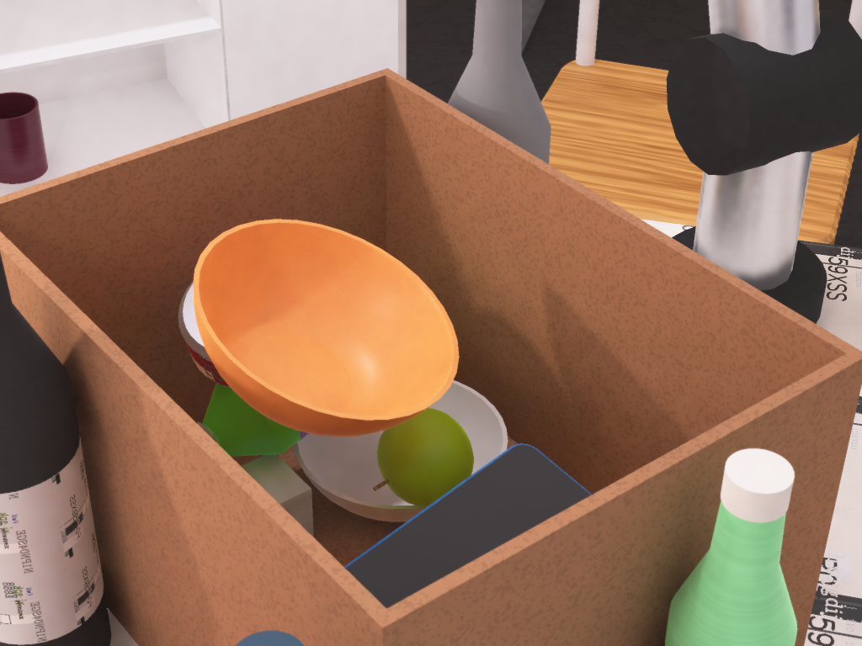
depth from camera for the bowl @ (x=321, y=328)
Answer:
89.9 centimetres
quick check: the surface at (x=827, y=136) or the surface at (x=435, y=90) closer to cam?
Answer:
the surface at (x=827, y=136)
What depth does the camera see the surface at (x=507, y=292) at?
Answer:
98.1 centimetres
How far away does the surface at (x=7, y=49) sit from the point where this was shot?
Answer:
195.4 centimetres
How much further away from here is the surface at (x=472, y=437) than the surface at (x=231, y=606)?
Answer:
27.6 centimetres
